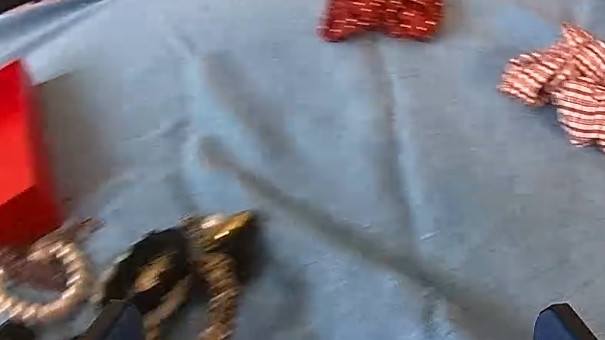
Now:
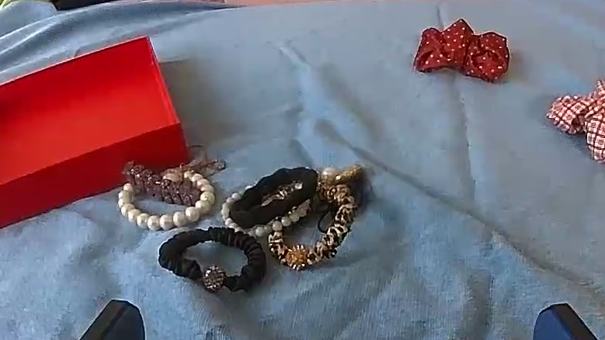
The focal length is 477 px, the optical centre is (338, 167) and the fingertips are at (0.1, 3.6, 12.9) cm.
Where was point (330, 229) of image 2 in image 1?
[210, 329]
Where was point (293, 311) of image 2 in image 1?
out of view
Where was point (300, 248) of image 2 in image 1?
out of view
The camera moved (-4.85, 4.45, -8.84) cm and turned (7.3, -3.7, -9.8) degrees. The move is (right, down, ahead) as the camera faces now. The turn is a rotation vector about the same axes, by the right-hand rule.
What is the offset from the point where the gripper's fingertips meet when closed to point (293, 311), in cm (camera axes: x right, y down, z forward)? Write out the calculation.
In image 1: out of view, so can't triangulate
Depth by eye ≈ 23.4 cm
Right of the camera ≈ -2.3 cm
Down from the camera ≈ 7.3 cm
From the fingertips = (right, down, depth) − fingertips = (-2.3, 7.3, 23.4) − (0.1, 3.6, 12.9) = (-2.4, 3.7, 10.5) cm
Would the fingertips close on that exact spot? no
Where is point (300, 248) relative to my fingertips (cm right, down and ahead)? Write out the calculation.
In image 1: out of view, so can't triangulate
Depth by eye ≈ 25.8 cm
Right of the camera = (x − centre x) × depth / focal length = (300 − 338) × 25.8 / 477 = -2.1 cm
Down from the camera = (y − centre y) × depth / focal length = (248 − 167) × 25.8 / 477 = 4.4 cm
From the fingertips = (right, down, depth) − fingertips = (-2.1, 4.4, 25.8) − (0.1, 3.6, 12.9) = (-2.2, 0.8, 12.9) cm
Would the fingertips close on that exact spot? no
